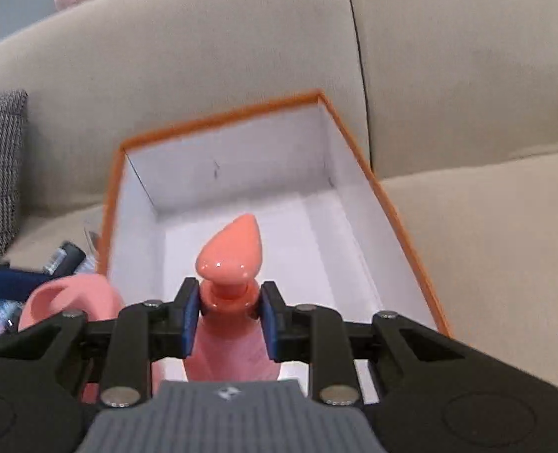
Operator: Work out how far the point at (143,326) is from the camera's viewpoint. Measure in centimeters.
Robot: about 8.2 cm
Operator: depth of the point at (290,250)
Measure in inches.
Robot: about 15.2 in
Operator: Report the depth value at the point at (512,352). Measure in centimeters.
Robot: about 27.2 cm
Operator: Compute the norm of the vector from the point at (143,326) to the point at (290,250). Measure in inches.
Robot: about 12.1 in
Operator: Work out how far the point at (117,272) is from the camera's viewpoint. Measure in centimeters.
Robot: about 28.3 cm
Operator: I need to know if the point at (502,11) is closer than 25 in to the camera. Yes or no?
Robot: yes
